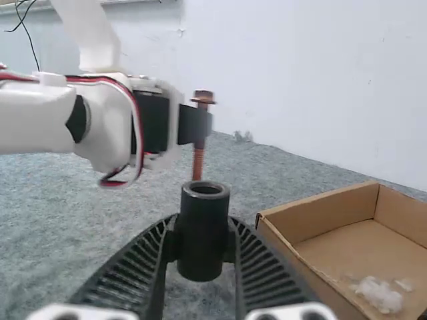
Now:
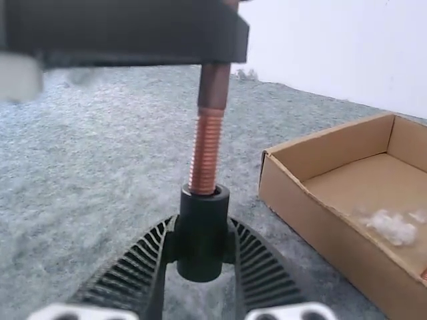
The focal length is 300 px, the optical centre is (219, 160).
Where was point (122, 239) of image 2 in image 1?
hidden
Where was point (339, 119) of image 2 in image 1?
[329, 184]
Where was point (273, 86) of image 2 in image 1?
[267, 148]
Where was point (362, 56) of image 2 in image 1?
[349, 127]
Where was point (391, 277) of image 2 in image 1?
out of view
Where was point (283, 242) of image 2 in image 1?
hidden
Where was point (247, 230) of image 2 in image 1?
on the gripper
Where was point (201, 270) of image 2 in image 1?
on the gripper
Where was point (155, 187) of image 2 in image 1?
hidden
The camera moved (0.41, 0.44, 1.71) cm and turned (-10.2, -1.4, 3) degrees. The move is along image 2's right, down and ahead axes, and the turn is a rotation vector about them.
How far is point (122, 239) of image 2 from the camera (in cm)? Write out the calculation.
Match in image 1: hidden, so can't triangulate
Estimated depth: about 20.1 cm
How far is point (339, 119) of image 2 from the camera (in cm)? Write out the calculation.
Match in image 1: (329, 184)
Lens distortion: small
Corrected for the turn = (329, 184) rotated by (10.2, 1.4, -3) degrees = (338, 124)
Disparity in y = 124 - 119 = 5 px, too small to triangulate
Estimated depth: about 41.8 cm
